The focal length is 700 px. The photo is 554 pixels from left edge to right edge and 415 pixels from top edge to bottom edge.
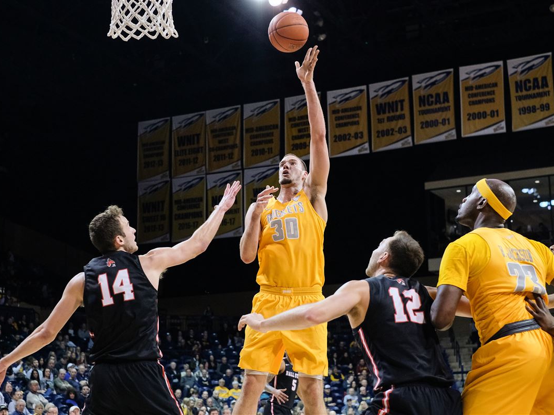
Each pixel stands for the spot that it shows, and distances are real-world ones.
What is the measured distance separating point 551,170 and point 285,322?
18.6 m

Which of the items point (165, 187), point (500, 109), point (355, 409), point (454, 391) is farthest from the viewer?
point (165, 187)

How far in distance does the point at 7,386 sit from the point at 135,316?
30.6 feet

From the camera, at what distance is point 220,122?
22.4 meters

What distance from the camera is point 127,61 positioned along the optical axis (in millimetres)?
21598

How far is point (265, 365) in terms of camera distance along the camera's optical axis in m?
5.74

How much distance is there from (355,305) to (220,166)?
18.3 m

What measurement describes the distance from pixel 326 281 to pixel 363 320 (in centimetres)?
2089

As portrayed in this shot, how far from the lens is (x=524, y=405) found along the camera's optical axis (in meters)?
4.02

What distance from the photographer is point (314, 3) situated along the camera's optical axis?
61.2ft

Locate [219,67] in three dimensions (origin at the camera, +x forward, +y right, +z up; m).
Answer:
(22.48, -1.84, 4.52)

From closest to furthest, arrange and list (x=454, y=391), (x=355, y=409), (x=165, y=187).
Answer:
(x=454, y=391), (x=355, y=409), (x=165, y=187)

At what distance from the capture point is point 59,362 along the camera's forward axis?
15.9 metres

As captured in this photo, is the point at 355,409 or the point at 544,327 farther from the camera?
the point at 355,409

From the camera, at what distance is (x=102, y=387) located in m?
4.51

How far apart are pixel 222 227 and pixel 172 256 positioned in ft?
55.8

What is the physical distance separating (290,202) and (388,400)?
8.65ft

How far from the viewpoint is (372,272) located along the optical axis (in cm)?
457

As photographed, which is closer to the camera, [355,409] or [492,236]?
[492,236]

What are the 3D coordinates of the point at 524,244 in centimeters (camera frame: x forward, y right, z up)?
(448, 159, -24)

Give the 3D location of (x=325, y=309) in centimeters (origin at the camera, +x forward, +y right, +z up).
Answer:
(385, 27, -56)

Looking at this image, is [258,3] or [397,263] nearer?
[397,263]

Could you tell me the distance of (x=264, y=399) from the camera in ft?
52.9
